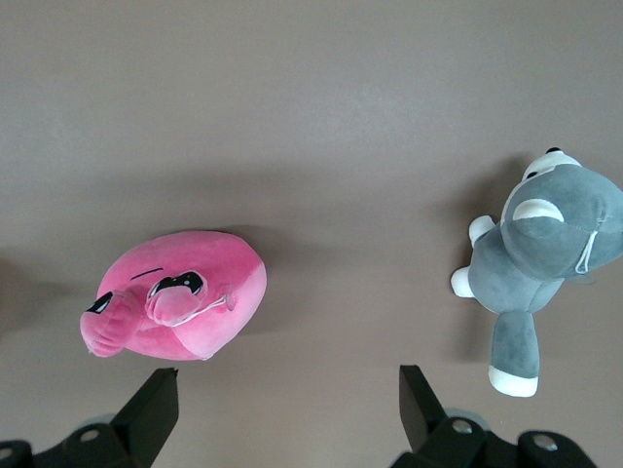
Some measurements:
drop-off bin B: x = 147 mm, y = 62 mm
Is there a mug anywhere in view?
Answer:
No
Give the depth of the point at (533,52) relative to the camera.
Answer:
The depth is 438 mm.
So how far away from us is the husky plush at (540,253) in this picture?
Answer:
Its depth is about 359 mm.
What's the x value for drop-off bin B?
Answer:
147 mm
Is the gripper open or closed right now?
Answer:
Open
Give the 3D distance separating the husky plush at (540,253) and the point at (156,73).
Answer:
It's about 463 mm.
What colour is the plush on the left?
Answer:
The plush on the left is pink.
Camera-to-point at (297,398) range?
Answer:
Close to 551 mm.
